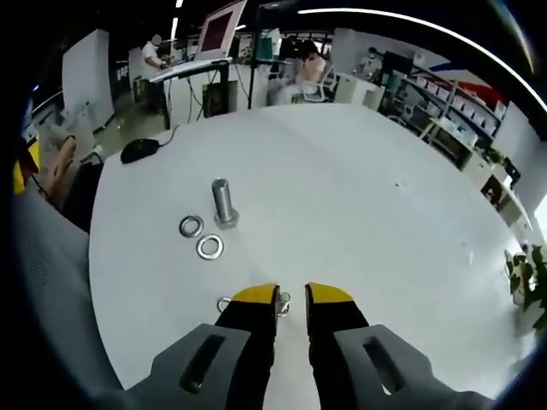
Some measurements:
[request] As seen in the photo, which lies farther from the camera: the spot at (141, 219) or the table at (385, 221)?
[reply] The table at (385, 221), by depth.
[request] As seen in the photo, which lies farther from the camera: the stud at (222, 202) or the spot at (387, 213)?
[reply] The spot at (387, 213), by depth.
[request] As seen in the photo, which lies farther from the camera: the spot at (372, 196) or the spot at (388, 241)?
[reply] The spot at (372, 196), by depth.
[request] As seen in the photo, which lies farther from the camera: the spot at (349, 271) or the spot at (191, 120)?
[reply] The spot at (191, 120), by depth.
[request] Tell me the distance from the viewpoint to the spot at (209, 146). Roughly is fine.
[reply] I'd estimate 0.36 m.
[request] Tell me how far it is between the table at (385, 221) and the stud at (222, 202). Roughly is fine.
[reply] They're about 0.25 m apart.
